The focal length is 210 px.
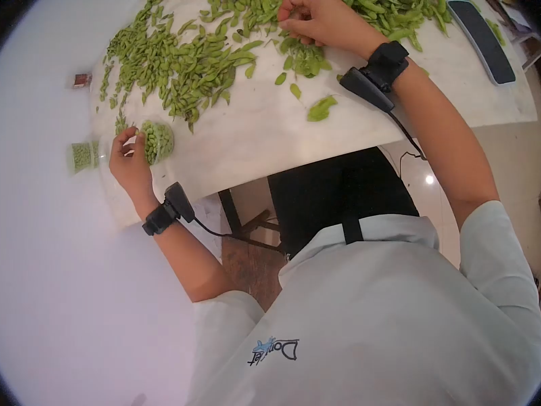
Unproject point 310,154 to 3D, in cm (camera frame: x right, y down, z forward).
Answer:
(5.8, -7.1, 29.6)

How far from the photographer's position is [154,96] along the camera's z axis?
37.2cm

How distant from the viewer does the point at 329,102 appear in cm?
25.1

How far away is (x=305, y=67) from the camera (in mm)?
251

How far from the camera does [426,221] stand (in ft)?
0.996

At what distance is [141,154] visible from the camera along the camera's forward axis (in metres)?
0.294

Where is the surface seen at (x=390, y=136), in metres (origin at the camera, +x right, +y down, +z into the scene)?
(0.163, -0.093, 0.240)

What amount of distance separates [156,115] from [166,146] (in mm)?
98

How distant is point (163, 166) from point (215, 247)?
29.42 inches

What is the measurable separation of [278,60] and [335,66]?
8.5 cm

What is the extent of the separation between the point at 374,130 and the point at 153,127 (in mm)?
388

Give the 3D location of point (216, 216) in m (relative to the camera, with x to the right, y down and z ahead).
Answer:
(-0.301, 0.073, 1.124)

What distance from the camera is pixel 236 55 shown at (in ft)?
0.912

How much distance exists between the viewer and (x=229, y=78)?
0.971 feet

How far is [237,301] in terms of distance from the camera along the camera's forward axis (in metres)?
0.290

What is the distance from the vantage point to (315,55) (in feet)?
0.777
